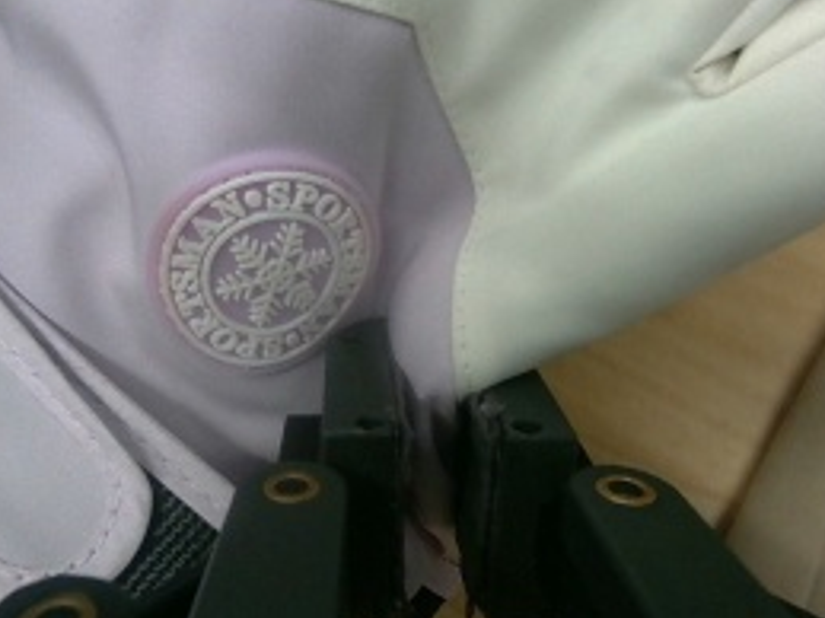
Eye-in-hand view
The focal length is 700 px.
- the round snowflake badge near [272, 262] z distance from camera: 7.7 centimeters
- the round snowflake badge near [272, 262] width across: 2.4 centimeters
